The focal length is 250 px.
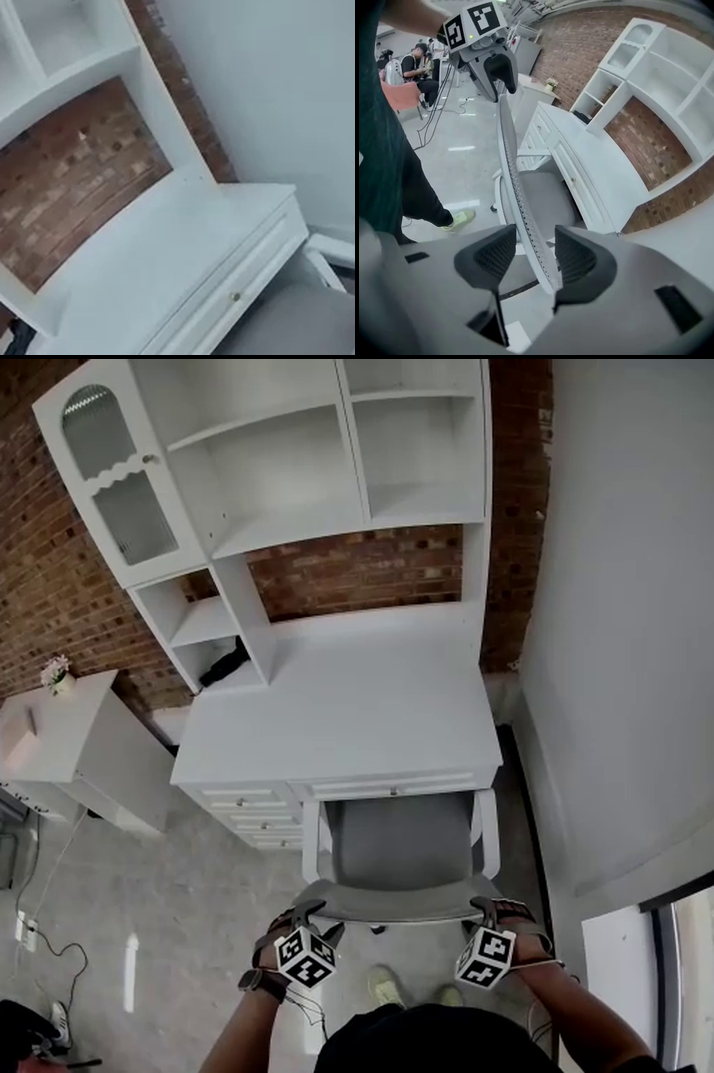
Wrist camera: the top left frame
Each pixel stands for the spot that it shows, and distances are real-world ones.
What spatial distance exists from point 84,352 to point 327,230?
3.353 ft

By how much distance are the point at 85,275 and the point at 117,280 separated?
212 millimetres

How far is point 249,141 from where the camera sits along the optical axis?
111.7 cm

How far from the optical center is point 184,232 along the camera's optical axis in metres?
0.70

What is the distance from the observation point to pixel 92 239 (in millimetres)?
952

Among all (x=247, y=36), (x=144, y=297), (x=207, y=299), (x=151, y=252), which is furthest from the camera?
(x=247, y=36)

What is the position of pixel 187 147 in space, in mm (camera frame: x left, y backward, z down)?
(-31, -904, -99)

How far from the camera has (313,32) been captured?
642 millimetres

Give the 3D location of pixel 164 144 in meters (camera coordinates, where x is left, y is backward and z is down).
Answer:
(0.051, -1.043, -0.124)

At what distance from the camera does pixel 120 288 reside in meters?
0.65

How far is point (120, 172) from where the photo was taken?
109.3 cm

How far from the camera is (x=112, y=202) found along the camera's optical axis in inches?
42.19

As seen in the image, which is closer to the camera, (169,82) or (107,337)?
(107,337)

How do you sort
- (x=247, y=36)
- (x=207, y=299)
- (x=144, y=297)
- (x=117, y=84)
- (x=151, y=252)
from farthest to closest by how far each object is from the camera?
(x=117, y=84), (x=247, y=36), (x=151, y=252), (x=144, y=297), (x=207, y=299)

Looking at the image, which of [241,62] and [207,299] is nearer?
[207,299]

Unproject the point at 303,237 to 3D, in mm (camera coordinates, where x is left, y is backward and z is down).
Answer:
(-341, -619, 160)

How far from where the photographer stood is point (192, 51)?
1126mm

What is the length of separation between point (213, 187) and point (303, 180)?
39.0 cm

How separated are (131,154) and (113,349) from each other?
2.539ft

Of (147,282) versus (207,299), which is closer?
(207,299)

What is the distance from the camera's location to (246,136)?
111.9cm

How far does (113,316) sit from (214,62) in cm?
95.6

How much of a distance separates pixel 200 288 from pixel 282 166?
2.379 feet
